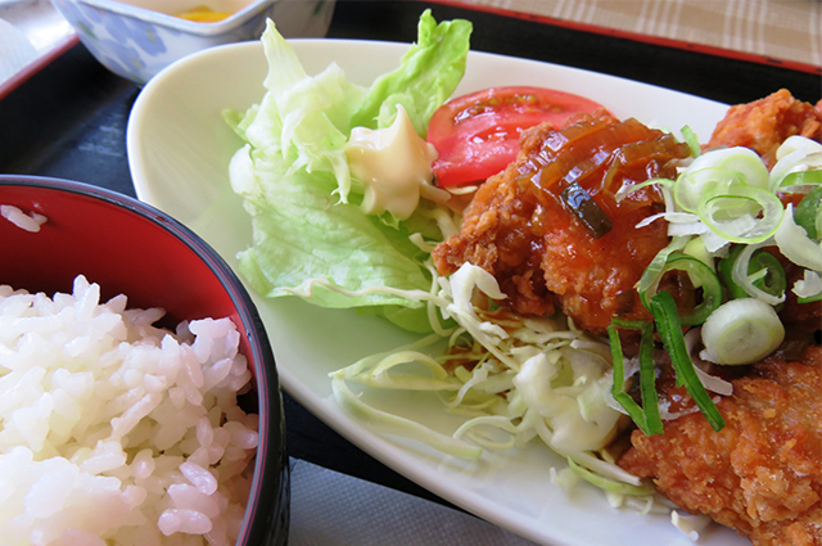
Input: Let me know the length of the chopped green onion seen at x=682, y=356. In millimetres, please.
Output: 35 mm.
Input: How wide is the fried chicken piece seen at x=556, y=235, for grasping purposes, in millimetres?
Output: 52 mm.
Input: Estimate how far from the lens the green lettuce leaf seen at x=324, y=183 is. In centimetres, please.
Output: 22.7 cm.
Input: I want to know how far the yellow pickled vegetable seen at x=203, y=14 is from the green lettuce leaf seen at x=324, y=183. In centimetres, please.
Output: 12.6 cm.
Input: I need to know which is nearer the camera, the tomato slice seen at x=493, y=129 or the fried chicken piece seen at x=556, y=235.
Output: The fried chicken piece.
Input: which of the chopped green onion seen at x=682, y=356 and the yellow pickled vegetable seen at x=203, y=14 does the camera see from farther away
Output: The yellow pickled vegetable.
